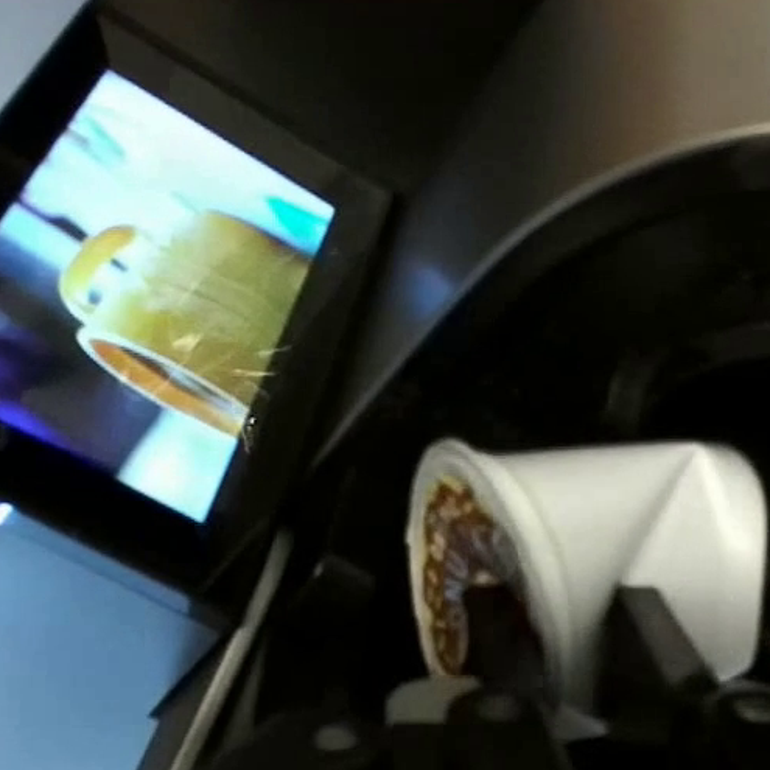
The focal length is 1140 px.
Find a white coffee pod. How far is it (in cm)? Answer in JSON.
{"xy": [568, 525], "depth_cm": 16.2}
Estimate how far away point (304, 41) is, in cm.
28.3
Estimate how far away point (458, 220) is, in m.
0.19
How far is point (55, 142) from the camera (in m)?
0.23
